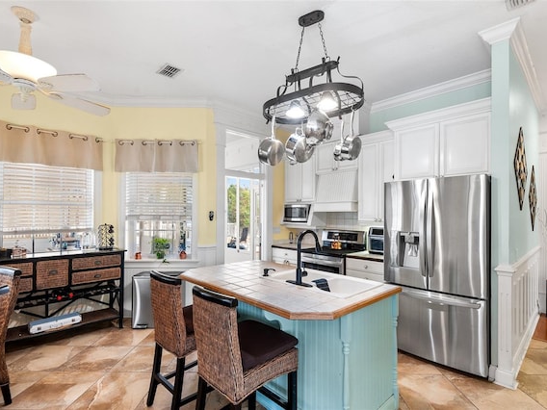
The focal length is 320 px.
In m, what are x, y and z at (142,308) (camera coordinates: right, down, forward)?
(-1.61, 1.27, 3.90)

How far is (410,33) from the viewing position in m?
2.64

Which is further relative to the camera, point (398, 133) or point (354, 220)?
point (354, 220)

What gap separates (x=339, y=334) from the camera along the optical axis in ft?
6.21

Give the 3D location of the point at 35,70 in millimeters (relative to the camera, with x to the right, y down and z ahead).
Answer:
(-1595, -900, 2151)

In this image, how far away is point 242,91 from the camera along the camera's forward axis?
13.0 ft

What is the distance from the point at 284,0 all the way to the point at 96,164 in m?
3.16

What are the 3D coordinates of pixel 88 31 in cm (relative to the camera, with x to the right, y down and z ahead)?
(-155, -146, 268)

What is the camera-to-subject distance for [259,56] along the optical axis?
307 cm

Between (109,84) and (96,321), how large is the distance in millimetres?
2812

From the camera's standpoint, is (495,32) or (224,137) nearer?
(495,32)

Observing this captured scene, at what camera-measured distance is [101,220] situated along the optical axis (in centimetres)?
421

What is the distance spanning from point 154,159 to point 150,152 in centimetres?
10

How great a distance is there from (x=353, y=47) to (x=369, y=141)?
1.44m

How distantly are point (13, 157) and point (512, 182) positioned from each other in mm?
5070

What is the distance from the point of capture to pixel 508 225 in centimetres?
259

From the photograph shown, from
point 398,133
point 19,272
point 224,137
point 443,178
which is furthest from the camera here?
point 224,137

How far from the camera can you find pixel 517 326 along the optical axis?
282 centimetres

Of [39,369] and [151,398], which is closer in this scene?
[151,398]

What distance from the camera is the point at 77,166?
3.99 metres

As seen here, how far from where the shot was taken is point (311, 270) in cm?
277

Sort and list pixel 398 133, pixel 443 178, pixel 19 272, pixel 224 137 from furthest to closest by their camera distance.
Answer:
pixel 224 137 → pixel 398 133 → pixel 443 178 → pixel 19 272

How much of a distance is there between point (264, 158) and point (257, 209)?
116 inches
